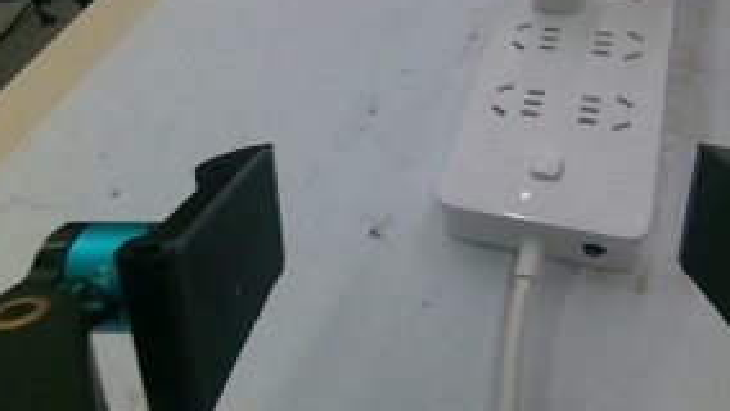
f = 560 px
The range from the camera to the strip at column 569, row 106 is 238 mm.
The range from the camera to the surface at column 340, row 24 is 354 mm.
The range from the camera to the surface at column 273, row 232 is 108 mm.
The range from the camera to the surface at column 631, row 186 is 210 mm.
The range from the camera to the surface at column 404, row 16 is 344 mm.
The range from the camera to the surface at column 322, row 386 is 233 mm.
